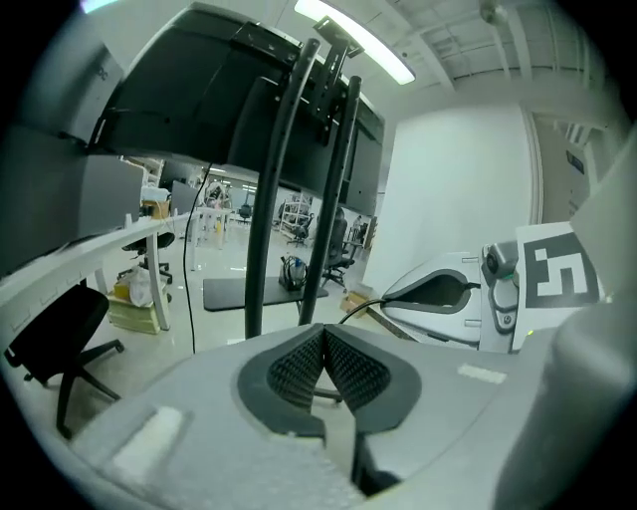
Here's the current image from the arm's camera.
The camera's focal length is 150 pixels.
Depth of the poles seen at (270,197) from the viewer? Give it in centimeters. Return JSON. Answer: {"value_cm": 32.2}
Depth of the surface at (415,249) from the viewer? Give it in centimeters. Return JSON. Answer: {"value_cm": 127.6}
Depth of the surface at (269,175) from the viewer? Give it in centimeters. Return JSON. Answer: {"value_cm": 30.7}
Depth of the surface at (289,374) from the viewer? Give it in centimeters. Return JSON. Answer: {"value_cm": 6.4}
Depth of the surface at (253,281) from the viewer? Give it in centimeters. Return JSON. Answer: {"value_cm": 34.7}
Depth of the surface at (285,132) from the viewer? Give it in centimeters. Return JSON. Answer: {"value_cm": 29.2}
